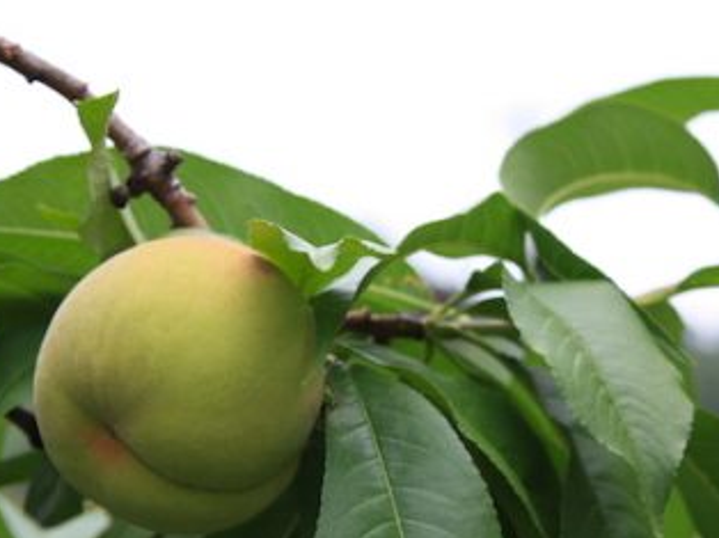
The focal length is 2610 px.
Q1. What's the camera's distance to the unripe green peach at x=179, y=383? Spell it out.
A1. fifty-four centimetres

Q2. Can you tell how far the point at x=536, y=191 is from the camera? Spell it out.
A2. sixty-seven centimetres

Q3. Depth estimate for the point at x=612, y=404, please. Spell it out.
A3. fifty-four centimetres

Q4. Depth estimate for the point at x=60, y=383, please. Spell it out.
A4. fifty-six centimetres

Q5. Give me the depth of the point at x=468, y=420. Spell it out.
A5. fifty-nine centimetres

